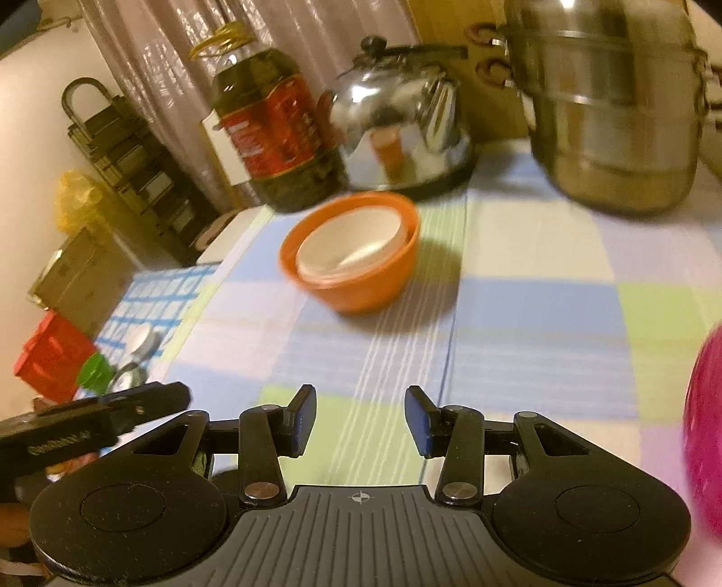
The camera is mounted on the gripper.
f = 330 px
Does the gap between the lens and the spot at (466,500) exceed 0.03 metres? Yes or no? yes
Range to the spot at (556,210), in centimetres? 35.9 centimetres
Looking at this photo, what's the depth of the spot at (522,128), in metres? 0.484 metres
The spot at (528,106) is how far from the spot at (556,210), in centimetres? 13.8 centimetres
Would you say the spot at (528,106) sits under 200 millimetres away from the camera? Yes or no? no
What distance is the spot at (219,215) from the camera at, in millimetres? 2183 millimetres
